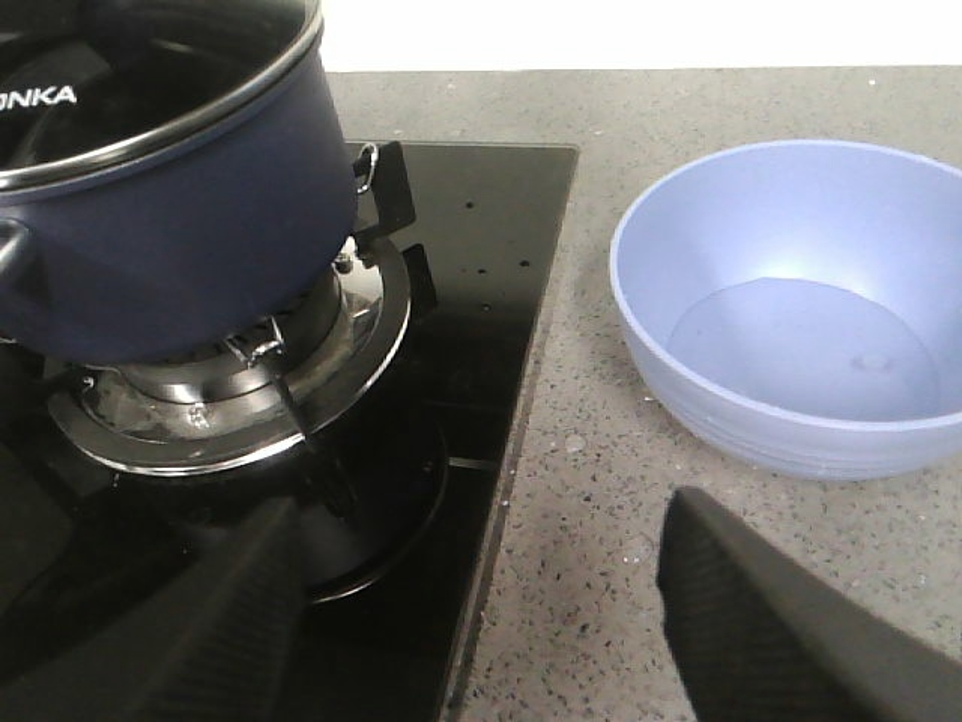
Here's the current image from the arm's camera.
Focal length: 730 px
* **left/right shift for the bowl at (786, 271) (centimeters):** right by 13.6
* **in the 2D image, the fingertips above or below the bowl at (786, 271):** below
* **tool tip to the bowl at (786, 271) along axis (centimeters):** 21.9
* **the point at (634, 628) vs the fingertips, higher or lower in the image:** lower
